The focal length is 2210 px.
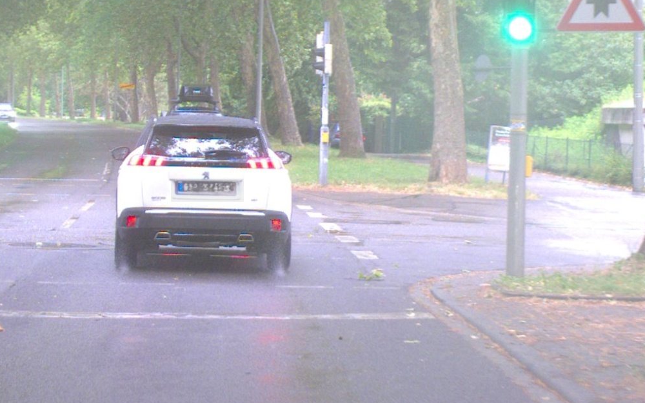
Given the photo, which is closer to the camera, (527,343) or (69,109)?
(527,343)

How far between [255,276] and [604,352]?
7.37 meters

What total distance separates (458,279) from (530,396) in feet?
33.1

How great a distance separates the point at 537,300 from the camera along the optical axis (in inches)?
721

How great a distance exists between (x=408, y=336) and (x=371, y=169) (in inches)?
1331

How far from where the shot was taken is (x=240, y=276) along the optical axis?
70.0 ft

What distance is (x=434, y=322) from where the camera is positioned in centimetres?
1672

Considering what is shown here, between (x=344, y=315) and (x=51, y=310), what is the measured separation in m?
2.31

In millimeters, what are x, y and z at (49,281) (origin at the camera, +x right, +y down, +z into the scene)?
(-2478, 721, 20098)

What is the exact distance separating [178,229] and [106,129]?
3.90 feet

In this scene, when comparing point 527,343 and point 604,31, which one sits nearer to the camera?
point 527,343

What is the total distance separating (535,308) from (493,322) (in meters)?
1.37

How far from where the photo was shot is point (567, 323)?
16.5m

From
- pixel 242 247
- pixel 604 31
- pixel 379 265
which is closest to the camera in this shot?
pixel 604 31

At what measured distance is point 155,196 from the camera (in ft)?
69.7

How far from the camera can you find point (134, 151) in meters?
23.6

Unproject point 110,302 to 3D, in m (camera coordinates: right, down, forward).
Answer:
(-1.72, 0.81, 17.98)

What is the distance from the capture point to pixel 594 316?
17120mm

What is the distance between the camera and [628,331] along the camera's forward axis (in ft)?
52.4

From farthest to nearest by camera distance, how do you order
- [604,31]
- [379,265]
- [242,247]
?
[379,265] > [242,247] > [604,31]

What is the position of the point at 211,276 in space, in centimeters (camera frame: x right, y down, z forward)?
(-107, 72, 2128)

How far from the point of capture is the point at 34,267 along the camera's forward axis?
21.7m
